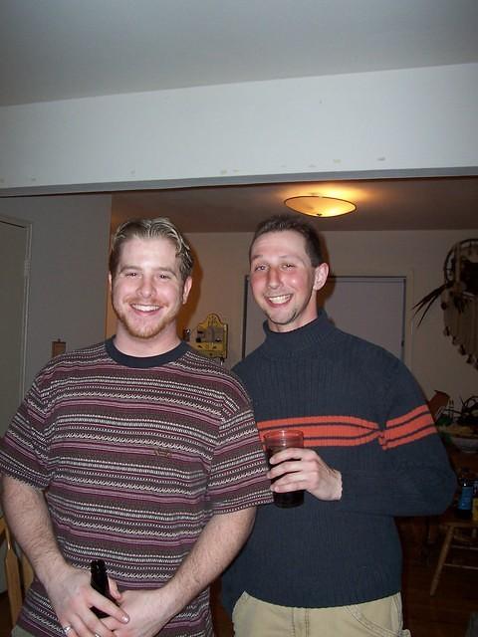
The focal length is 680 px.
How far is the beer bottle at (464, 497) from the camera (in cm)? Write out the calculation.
Endpoints: (468, 470), (462, 518)
True size: about 28.9 cm
Apparent size = sqrt((468 - 462)^2 + (518 - 470)^2) = 48 px
Depth = focal length * true size / apparent size = 680 * 28.9 / 48 = 409.4 cm
